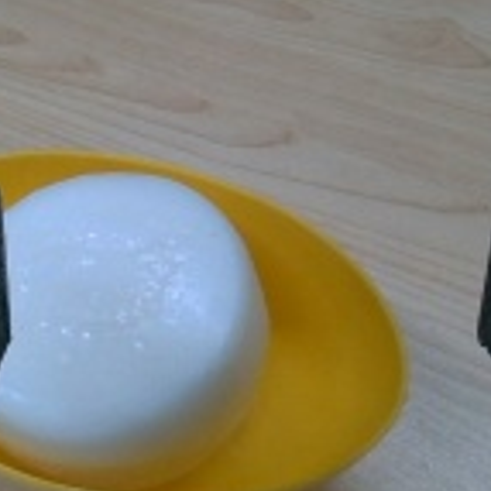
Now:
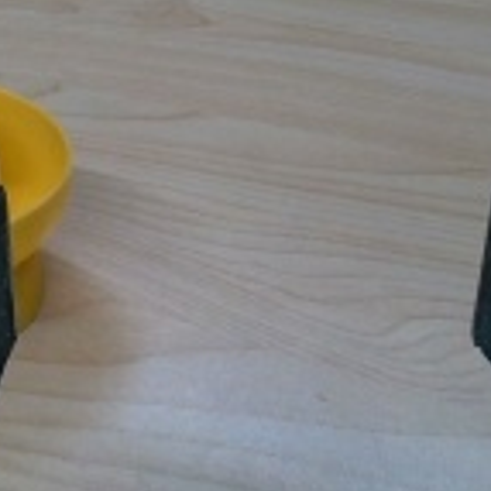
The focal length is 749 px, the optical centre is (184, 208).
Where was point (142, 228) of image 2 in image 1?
[423, 389]
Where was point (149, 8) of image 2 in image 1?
[406, 29]
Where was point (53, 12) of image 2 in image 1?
[276, 17]
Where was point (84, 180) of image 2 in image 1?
hidden
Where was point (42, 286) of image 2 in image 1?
hidden
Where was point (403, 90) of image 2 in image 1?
out of view
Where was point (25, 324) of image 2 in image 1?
out of view
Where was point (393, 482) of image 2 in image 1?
out of view
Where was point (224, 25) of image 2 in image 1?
out of view
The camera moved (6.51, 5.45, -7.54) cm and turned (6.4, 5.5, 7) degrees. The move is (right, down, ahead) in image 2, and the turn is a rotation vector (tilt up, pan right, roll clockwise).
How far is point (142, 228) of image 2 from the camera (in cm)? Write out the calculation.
In image 1: (423, 389)
Lens distortion: small
Corrected for the turn = (423, 389) rotated by (-6.4, -5.5, -7) degrees = (377, 447)
Shift in x = 377 − 142 = 235 px
Pixels from centre = 377 − 184 = 193 px
Depth = (focal length × move right − pixels from centre × move ahead) ÷ shift = (749 × 6.51 − 193 × (-7.54)) ÷ 235 = (4875.99 − (-1455.22)) ÷ 235 = 6331.21 ÷ 235 = 26.9 cm
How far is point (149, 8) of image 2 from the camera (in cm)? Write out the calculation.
In image 1: (406, 29)
Lens distortion: small
Corrected for the turn = (406, 29) rotated by (-6.4, -5.5, -7) degrees = (309, 98)
Shift in x = 309 − 149 = 160 px
Pixels from centre = 309 − 184 = 125 px
Depth = (focal length × move right − pixels from centre × move ahead) ÷ shift = (749 × 6.51 − 125 × (-7.54)) ÷ 160 = (4875.99 − (-942.5)) ÷ 160 = 5818.49 ÷ 160 = 36.4 cm
